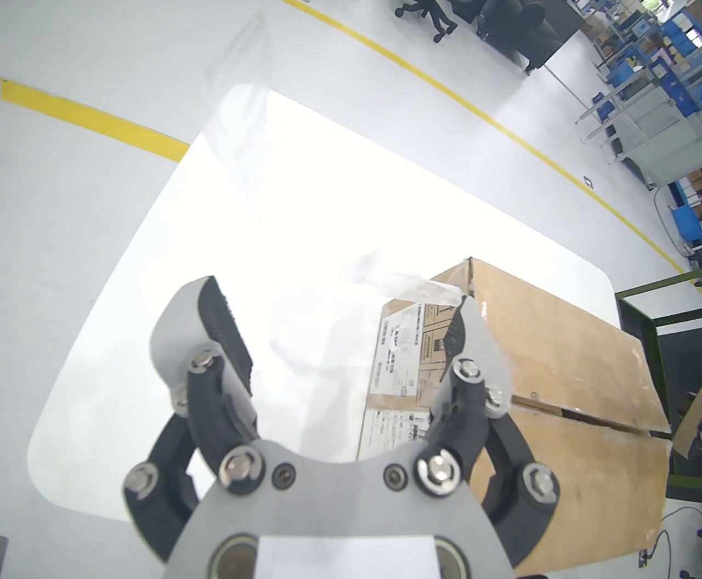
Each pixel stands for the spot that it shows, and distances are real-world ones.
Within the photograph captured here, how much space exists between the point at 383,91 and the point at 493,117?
42.57 inches

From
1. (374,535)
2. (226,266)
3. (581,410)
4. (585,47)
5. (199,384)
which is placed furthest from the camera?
(585,47)

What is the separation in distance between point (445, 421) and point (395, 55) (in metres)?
2.465

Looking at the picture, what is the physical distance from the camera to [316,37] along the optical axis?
59.87 inches

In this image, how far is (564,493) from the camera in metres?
0.198

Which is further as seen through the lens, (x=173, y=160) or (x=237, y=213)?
(x=173, y=160)

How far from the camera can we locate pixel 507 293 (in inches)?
9.46

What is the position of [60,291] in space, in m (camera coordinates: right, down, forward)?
(-0.823, -0.003, 0.714)

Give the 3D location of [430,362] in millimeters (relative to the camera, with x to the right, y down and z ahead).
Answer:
(84, 65, 243)

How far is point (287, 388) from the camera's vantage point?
304 millimetres

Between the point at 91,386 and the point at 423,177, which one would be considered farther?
the point at 423,177

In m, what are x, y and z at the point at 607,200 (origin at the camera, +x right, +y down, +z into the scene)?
(2.722, -0.945, 2.473)

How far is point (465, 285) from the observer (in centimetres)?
23.0

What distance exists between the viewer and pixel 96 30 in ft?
3.279

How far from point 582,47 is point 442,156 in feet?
19.039

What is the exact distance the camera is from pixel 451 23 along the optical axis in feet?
7.155

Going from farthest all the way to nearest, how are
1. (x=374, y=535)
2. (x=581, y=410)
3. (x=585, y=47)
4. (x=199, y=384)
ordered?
(x=585, y=47) → (x=581, y=410) → (x=199, y=384) → (x=374, y=535)

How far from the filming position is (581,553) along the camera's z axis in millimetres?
189

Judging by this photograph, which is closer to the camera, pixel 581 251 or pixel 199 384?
pixel 199 384

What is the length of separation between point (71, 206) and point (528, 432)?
1.241 metres

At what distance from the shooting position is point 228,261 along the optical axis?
32.1 cm

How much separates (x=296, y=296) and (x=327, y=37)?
2.022 meters

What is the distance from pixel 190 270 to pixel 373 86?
182.4cm
